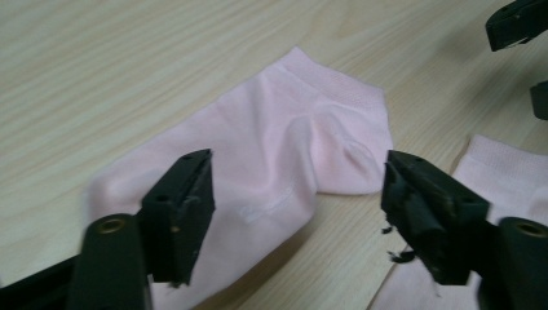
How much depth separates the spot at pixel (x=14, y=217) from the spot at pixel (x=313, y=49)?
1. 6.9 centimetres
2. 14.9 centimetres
1
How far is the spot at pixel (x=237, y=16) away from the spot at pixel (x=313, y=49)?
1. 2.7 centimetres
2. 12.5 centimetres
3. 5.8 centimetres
3
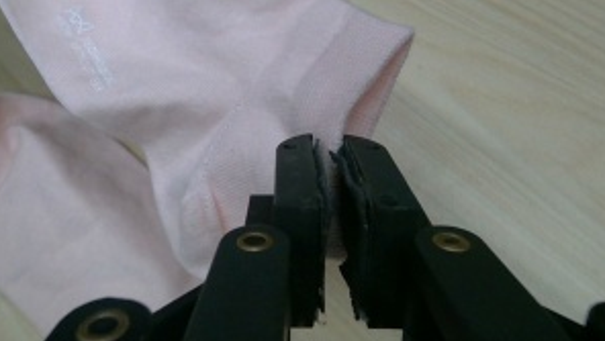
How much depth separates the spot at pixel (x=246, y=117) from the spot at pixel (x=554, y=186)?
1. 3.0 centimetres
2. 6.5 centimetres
2
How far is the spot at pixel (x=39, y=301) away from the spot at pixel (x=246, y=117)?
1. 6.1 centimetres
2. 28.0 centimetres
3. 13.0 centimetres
3
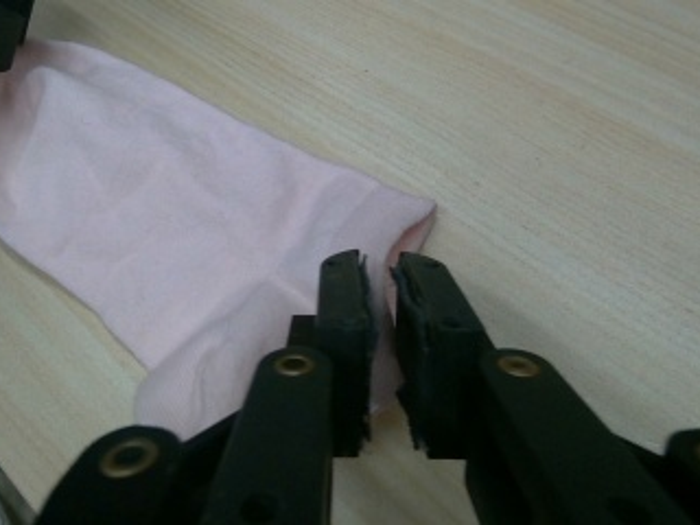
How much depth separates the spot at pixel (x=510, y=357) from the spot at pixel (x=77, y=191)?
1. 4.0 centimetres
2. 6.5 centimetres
2
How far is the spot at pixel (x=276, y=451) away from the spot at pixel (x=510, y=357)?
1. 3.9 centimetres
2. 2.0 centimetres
1
